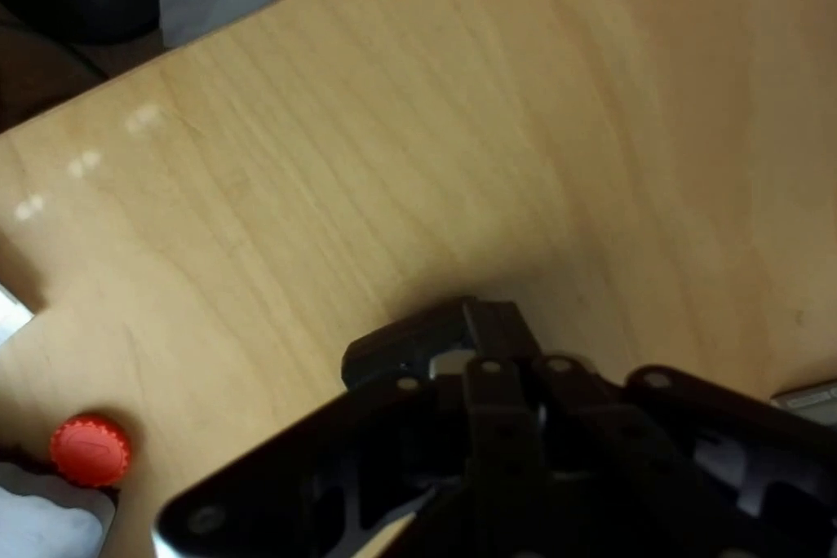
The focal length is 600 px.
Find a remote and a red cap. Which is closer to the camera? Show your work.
Remote: at (395, 346), depth ≈ 20.0 cm
Red cap: at (90, 450), depth ≈ 24.2 cm
Depths: 20.0 < 24.2
Closer to the camera: remote
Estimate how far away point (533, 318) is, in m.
0.222
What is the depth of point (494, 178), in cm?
20.6
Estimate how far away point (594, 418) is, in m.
0.102
